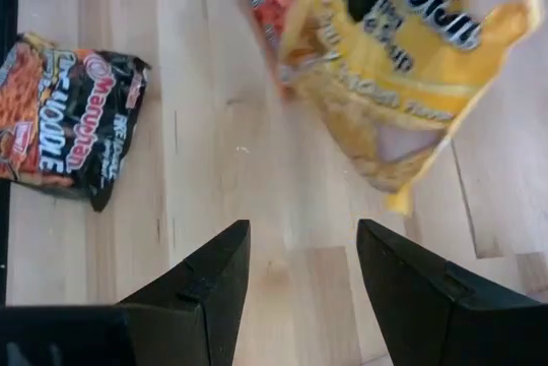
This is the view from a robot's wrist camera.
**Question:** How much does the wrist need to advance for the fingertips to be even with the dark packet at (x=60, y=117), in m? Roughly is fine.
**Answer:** 0.16

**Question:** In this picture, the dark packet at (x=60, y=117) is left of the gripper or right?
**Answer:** left

